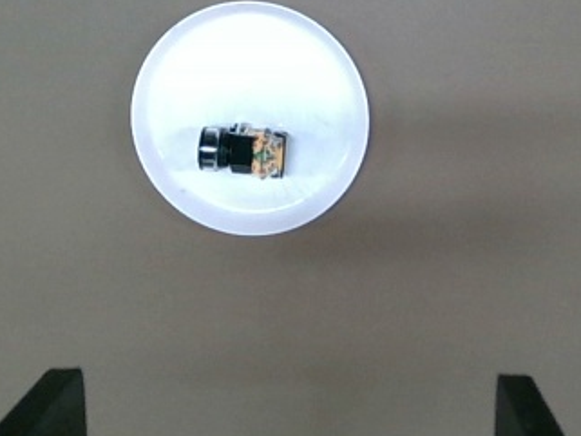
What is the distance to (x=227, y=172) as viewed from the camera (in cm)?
57.3

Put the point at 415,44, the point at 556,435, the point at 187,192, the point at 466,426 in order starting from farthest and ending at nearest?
1. the point at 466,426
2. the point at 187,192
3. the point at 415,44
4. the point at 556,435

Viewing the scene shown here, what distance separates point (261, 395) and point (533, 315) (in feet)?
0.80

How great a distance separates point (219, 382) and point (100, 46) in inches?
11.97

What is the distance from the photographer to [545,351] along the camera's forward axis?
601 millimetres

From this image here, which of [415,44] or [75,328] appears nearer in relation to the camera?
[415,44]

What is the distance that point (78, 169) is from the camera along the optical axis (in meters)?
0.59

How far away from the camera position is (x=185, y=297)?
2.017 ft

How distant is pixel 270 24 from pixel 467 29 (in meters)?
0.15

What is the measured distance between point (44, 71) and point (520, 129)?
384mm

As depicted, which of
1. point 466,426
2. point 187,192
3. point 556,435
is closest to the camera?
point 556,435

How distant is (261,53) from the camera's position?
540 mm

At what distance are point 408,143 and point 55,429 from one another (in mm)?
448

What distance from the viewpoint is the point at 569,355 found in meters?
0.60

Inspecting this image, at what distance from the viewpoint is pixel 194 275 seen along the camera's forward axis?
1.996 ft

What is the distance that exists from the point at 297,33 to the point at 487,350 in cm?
31.2

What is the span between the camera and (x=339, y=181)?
21.91 inches

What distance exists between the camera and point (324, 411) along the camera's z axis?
2.089ft

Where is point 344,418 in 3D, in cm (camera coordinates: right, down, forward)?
(4.9, 17.5, 63.7)

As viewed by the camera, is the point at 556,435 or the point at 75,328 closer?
the point at 556,435

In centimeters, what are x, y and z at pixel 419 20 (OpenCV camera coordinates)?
(10.0, -15.3, 52.6)

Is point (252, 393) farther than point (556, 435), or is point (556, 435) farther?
point (252, 393)

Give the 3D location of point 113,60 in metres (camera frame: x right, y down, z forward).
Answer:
(-0.141, -0.126, 0.558)
